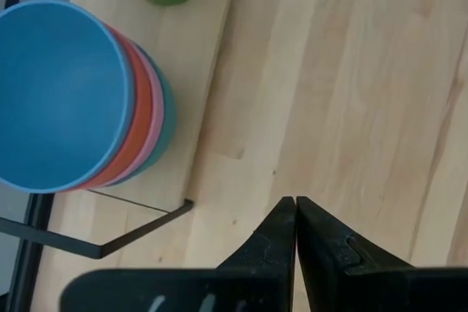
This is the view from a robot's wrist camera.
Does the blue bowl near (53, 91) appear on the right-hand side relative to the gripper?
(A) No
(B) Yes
(A) No
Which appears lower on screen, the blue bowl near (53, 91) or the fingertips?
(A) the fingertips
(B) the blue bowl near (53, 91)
(A) the fingertips
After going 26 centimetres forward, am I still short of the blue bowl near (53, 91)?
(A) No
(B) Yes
(A) No
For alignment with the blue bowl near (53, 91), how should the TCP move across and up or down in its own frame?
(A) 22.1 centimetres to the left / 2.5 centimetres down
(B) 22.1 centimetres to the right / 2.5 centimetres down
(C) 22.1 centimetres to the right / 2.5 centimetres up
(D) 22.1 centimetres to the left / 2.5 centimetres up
(D) 22.1 centimetres to the left / 2.5 centimetres up
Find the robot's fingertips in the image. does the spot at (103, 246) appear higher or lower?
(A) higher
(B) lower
(B) lower
